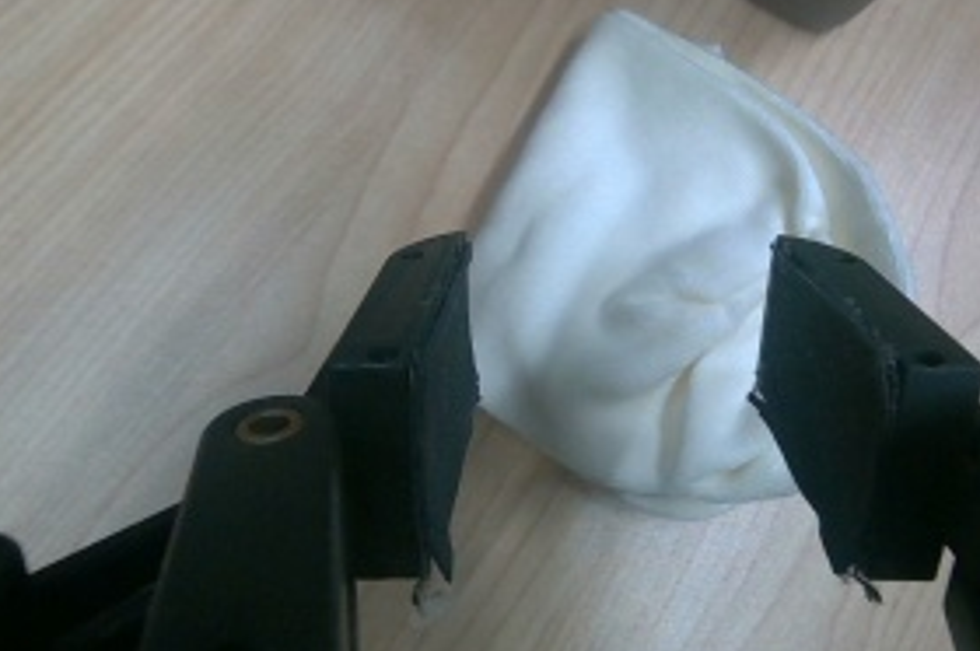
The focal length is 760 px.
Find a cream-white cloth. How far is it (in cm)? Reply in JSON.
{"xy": [677, 169], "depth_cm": 15.4}
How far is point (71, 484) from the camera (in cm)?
14.9
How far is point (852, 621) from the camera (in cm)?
15.6
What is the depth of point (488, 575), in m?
0.15
